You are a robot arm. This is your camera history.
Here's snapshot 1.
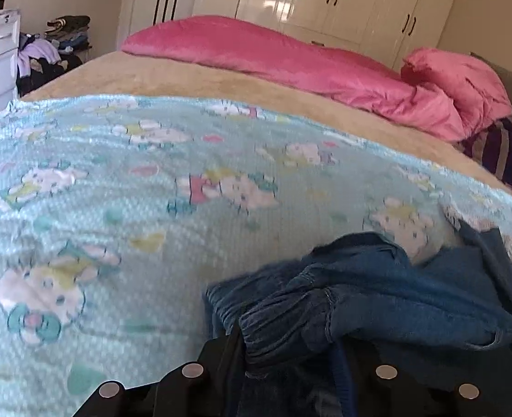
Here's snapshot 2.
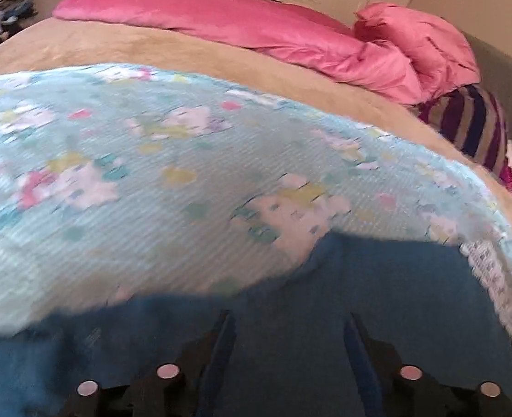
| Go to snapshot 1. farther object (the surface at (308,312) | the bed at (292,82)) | the bed at (292,82) |
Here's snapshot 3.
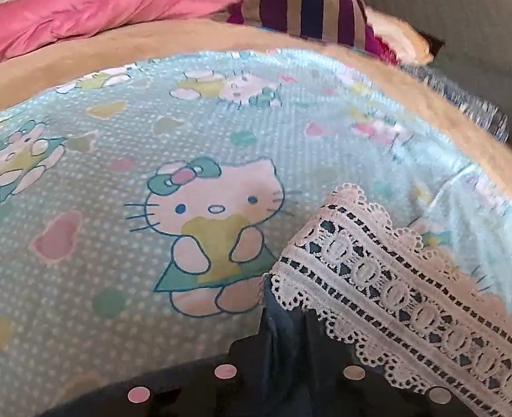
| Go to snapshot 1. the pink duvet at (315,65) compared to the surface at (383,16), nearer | the pink duvet at (315,65) |
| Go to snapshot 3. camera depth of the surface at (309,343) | 86 mm |
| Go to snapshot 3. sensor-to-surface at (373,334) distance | 100 mm |
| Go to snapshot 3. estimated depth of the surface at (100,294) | 114 mm |
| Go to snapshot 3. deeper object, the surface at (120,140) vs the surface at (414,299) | the surface at (120,140) |
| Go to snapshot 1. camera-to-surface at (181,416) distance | 56 mm |
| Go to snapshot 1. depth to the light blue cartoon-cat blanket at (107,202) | 270 mm |
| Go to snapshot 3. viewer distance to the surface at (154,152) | 189 mm |
